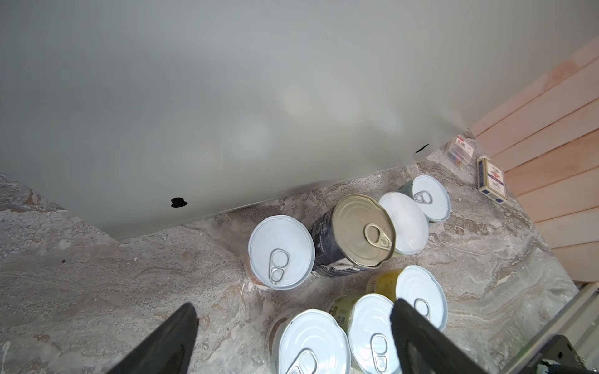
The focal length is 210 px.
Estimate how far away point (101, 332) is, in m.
0.207
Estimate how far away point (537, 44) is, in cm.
20.0
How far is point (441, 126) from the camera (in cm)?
30.2
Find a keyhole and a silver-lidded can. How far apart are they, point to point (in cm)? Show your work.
Keyhole: at (179, 203), depth ~ 21.4 cm
Silver-lidded can: at (352, 232), depth ~ 21.2 cm
Gap in the image plane ~ 17.8 cm
Depth gap = 21.4 - 21.2 = 0.2 cm
Distance = sqrt(gap in the image plane**2 + depth gap**2) = sqrt(17.8**2 + 0.2**2) = 17.8 cm
